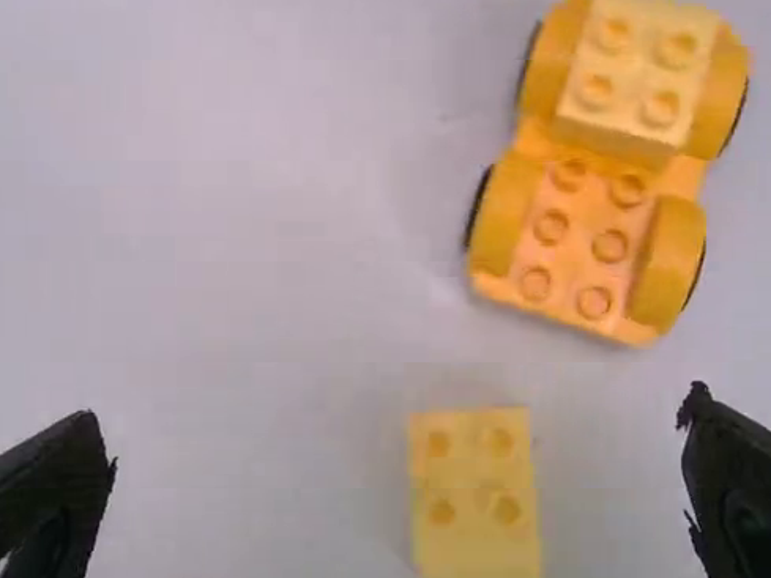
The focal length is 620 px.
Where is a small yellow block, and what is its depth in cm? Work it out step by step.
Location: (475, 503)
Endpoints: (411, 502), (537, 496)
Size in pixels = √((537 - 411)² + (502 - 496)²) = 126 px
Real size ≈ 3.1 cm
Distance = focal length × real size / size in pixels = 620 × 3.1 / 126 = 15.3 cm
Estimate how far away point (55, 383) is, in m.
0.20
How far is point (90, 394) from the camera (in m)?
0.20
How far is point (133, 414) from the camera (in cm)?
19.5
